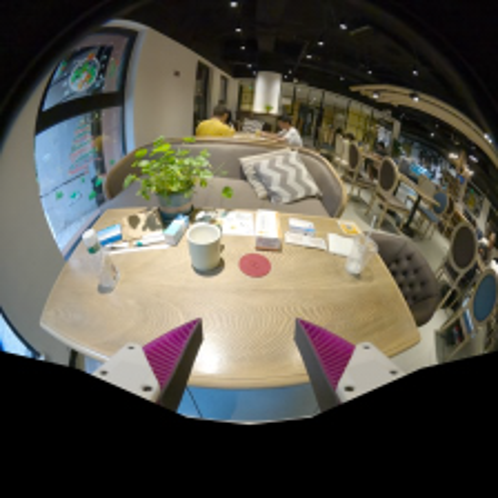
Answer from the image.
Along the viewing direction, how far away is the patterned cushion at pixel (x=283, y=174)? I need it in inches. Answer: Roughly 51.4 in from the viewpoint.
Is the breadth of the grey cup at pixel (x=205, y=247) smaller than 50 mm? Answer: No
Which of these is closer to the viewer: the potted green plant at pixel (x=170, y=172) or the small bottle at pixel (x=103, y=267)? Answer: The small bottle, I think.
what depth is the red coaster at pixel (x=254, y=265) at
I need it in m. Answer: Looks like 0.537 m.
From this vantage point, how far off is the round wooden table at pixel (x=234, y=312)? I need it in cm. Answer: The depth is 41.7 cm.
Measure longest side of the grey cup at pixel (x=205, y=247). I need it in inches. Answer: I make the grey cup at pixel (x=205, y=247) about 5.0 in.
